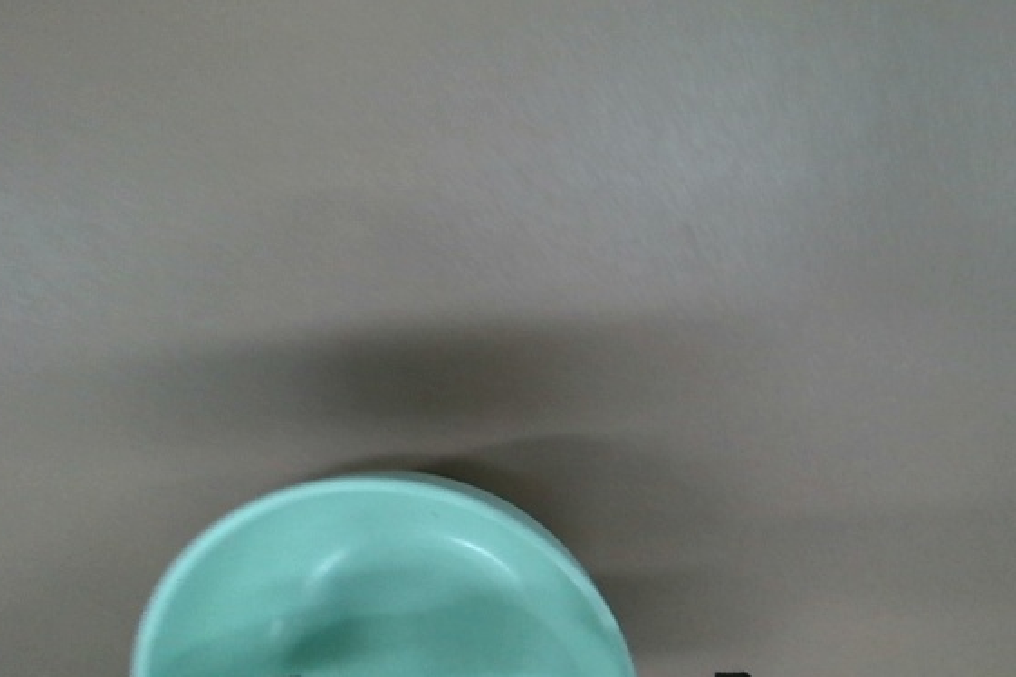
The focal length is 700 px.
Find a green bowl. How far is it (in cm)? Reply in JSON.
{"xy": [457, 652], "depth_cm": 22.0}
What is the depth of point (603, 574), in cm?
22.3
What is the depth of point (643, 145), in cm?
19.1
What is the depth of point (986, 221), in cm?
19.4
